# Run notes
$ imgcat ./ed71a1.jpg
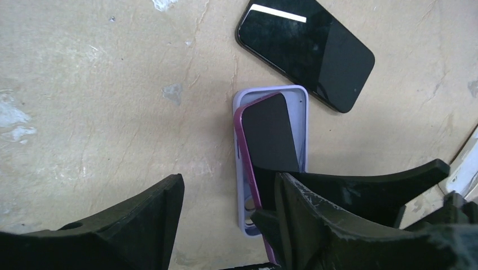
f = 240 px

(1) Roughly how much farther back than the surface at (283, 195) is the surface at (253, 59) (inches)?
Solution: ~2.9 inches
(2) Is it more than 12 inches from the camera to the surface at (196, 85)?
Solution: No
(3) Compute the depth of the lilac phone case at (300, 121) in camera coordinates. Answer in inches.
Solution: ~9.7 inches
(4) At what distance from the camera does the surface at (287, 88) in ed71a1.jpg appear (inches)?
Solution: ~8.9 inches
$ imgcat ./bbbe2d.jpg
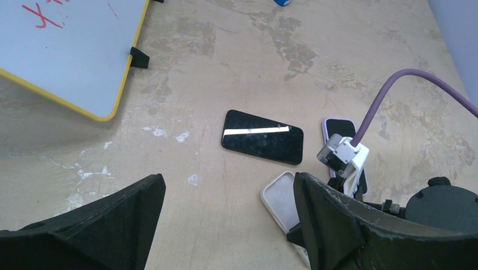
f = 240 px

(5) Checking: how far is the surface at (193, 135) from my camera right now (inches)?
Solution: ~15.3 inches
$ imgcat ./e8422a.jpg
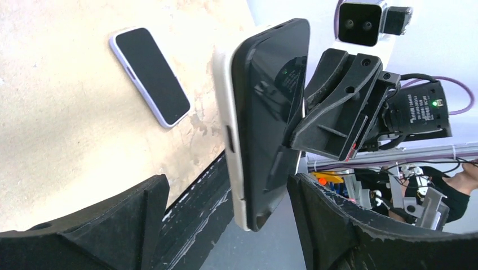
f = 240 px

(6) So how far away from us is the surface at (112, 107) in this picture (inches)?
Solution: ~12.5 inches
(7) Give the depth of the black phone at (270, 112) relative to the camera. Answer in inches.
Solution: ~5.5 inches
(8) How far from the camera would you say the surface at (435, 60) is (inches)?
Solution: ~23.4 inches
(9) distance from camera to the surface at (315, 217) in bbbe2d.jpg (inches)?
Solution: ~4.7 inches
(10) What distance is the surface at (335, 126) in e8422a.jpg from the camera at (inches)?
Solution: ~8.9 inches
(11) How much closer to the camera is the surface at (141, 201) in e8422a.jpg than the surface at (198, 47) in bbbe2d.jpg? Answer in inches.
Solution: 13.1 inches
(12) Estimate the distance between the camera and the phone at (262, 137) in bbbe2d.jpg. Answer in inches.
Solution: ~16.4 inches
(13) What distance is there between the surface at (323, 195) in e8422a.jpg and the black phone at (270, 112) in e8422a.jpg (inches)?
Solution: ~2.2 inches
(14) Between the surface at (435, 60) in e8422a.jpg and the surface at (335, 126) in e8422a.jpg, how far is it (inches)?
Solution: ~22.3 inches
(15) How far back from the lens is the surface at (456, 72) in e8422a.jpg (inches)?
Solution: ~23.2 inches
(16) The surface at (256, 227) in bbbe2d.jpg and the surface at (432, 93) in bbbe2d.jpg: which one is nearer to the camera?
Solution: The surface at (256, 227) in bbbe2d.jpg
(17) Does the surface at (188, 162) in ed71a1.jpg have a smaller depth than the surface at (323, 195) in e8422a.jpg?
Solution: No
